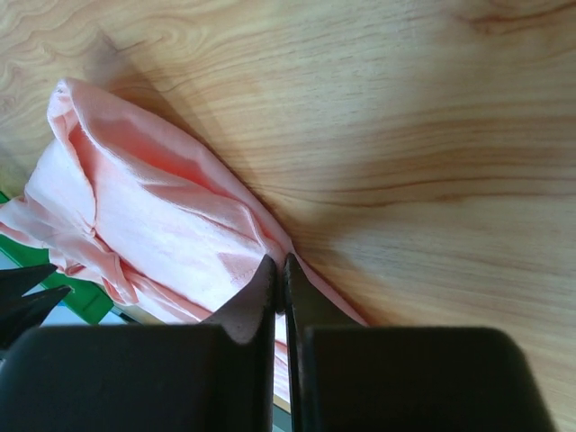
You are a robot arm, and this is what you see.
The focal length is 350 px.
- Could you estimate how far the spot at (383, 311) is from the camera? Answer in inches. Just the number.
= 5.8
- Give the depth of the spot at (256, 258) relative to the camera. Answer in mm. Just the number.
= 160
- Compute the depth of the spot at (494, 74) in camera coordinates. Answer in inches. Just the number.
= 2.6
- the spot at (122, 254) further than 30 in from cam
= no
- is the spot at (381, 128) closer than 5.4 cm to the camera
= no
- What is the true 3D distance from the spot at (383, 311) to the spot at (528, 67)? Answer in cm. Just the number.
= 10.8
